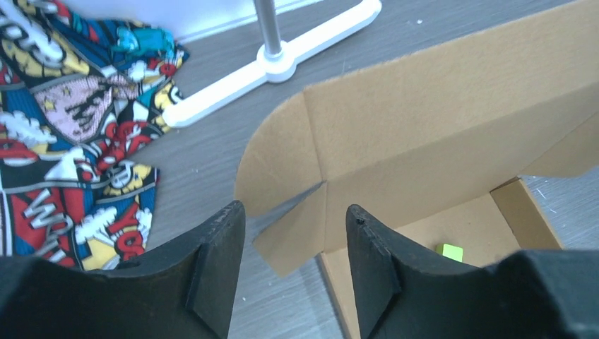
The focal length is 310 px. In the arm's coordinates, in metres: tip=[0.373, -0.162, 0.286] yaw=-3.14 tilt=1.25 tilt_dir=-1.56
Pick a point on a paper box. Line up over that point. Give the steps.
Paper box: at (421, 132)
Where the gripper would land: (298, 241)
Offset right in the picture ≈ 0.072 m
Offset up in the picture ≈ 0.046 m
Picture right, in the arm's axes = (cos(yaw), sin(yaw)) = (cos(-3.14), sin(-3.14)) = (-1.000, -0.002)
Picture up, in the arm's axes = (-sin(yaw), cos(yaw)) = (0.002, -1.000)
Move = offset right × picture right + offset up × picture up = 0.072 × (-1.000, -0.002) + 0.046 × (0.002, -1.000) = (-0.072, -0.046) m
Goal = tip + move = (0.373, -0.162) + (-0.072, -0.046) = (0.301, -0.208) m
Distance to move = √((-0.072)² + (-0.046)²) = 0.085 m
Already lined up (within 0.02 m)? 0.085 ≥ 0.02, so no
